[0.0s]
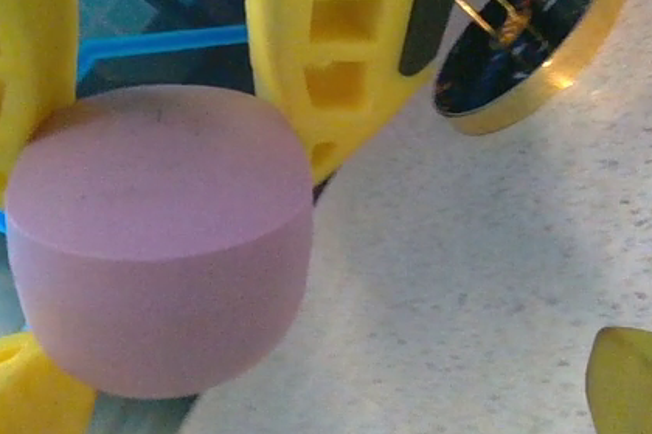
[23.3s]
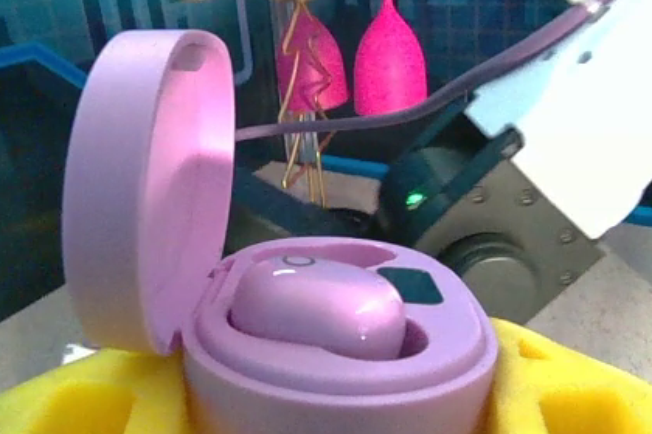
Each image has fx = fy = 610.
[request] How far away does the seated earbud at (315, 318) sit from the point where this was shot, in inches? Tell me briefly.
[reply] Estimated at 2.6 in.
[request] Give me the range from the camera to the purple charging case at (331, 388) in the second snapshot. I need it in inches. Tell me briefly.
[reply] About 2.3 in from the camera.
